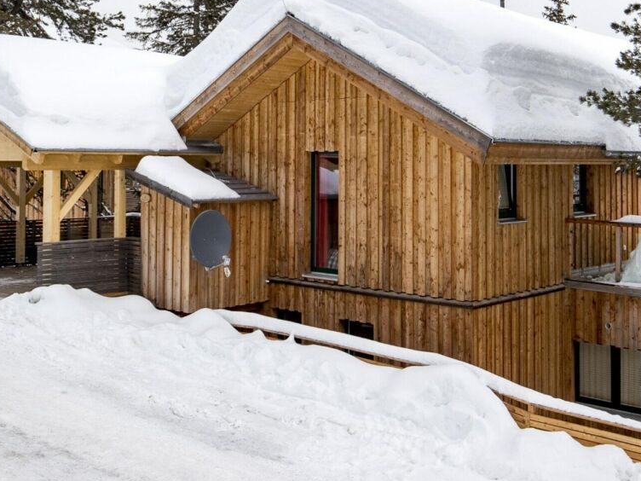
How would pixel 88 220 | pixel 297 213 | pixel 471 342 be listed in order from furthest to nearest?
pixel 88 220, pixel 297 213, pixel 471 342

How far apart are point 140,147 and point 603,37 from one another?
538 inches

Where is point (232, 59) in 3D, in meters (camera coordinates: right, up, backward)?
(-1.53, 3.13, -12.70)

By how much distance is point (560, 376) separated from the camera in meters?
13.1

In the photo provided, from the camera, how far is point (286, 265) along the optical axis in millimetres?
13270

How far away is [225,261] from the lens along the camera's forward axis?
12.4 meters

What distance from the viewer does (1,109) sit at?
41.7ft

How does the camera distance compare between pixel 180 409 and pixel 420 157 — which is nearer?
pixel 180 409

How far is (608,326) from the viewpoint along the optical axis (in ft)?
42.9

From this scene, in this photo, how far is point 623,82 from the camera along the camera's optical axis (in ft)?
49.3

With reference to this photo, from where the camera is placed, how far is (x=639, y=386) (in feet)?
44.0

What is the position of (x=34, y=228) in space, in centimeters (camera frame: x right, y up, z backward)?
(-774, 31, -1996)

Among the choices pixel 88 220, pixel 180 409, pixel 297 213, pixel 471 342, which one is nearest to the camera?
pixel 180 409

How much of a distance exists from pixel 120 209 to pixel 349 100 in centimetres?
491

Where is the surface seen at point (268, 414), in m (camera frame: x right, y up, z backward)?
(-0.57, -1.91, -8.32)

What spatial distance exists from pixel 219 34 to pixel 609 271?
8612 mm

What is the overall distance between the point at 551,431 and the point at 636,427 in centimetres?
84

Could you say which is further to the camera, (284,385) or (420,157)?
(420,157)

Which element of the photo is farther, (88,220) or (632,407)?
(88,220)

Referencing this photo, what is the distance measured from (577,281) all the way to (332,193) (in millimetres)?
4490

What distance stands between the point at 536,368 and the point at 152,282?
6618 mm

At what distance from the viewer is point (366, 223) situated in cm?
1221

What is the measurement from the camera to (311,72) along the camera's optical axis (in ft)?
42.0
